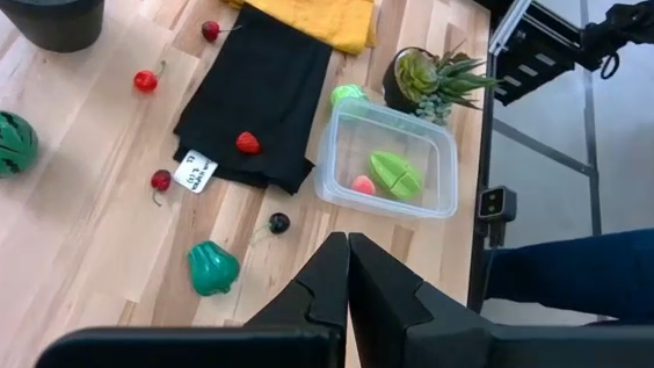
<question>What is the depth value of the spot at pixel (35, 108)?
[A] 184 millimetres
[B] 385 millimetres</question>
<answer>B</answer>
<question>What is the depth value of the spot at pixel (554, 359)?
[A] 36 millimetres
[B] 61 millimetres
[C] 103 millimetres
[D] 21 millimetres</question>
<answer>A</answer>
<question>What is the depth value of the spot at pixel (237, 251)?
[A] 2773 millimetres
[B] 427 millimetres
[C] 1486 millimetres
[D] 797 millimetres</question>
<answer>B</answer>
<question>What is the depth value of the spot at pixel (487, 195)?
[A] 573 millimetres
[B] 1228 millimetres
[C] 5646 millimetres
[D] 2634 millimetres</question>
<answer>A</answer>
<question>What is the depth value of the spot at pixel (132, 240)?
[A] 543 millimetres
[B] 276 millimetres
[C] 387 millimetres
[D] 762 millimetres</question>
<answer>C</answer>
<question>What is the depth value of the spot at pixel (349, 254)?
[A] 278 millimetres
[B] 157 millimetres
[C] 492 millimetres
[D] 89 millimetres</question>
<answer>D</answer>
